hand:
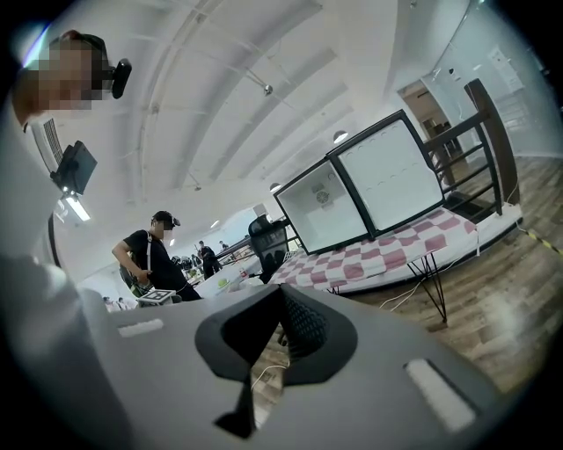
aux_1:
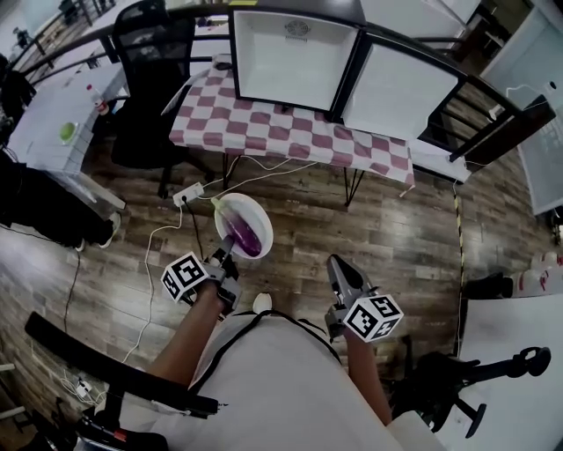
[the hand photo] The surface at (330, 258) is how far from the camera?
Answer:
74 cm
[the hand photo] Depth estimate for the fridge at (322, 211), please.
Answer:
97 cm
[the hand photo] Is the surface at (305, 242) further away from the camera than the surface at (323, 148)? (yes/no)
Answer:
no
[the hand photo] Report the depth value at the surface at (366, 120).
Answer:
341 cm
